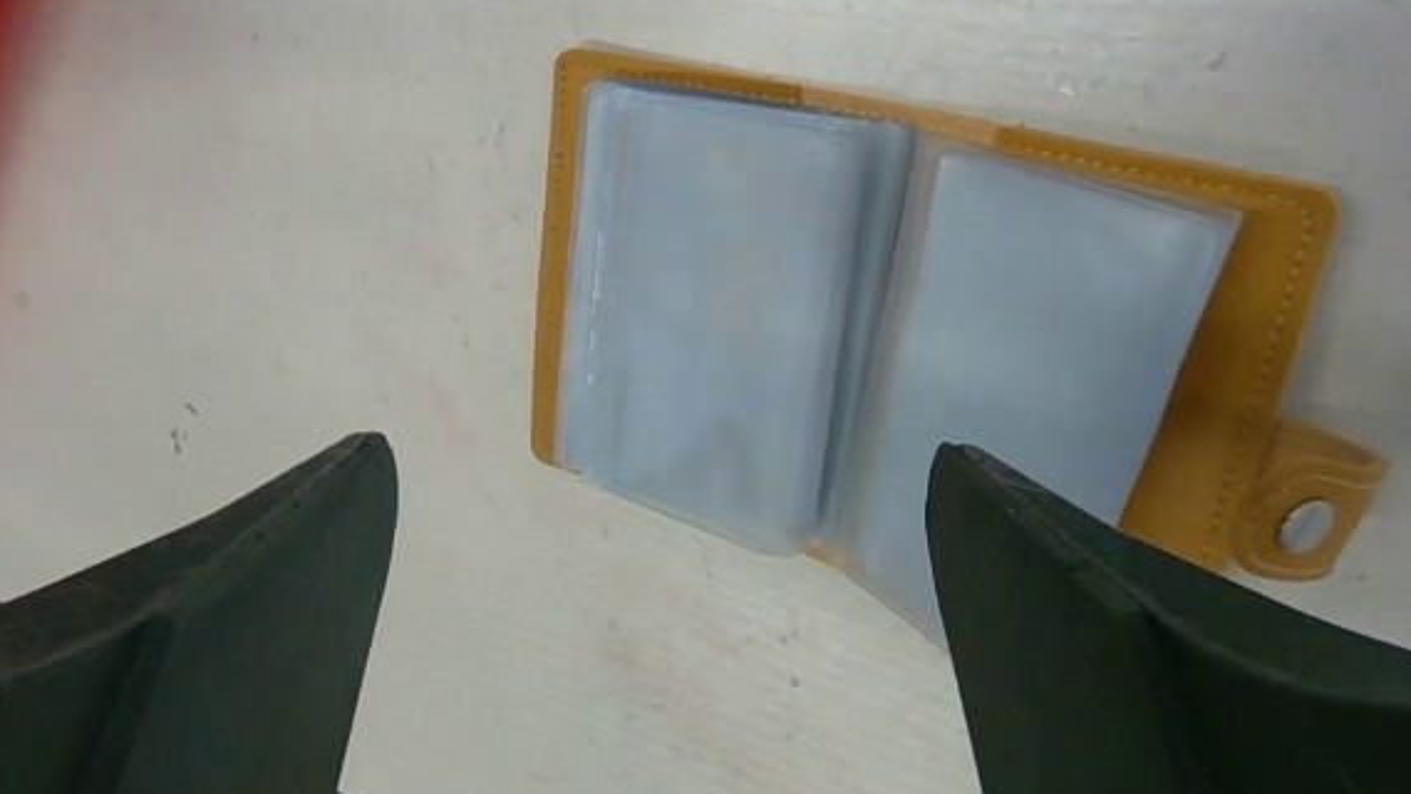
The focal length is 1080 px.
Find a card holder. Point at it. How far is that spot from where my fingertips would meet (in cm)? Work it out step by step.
Where the fingertips would meet: pixel (656, 460), depth ~ 14.9 cm
Card holder: pixel (1246, 492), depth ~ 19.7 cm
Forward = object depth - fingertip depth = 19.7 - 14.9 = 4.8 cm
Right of the fingertips ~ 10.8 cm
Down from the fingertips ~ 1.2 cm
Total distance = sqrt(forward**2 + right**2 + down**2) = sqrt(4.8**2 + 10.8**2 + 1.2**2) = 11.9 cm
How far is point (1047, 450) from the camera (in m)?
0.201
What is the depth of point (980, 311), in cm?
20.7
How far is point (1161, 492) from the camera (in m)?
0.204
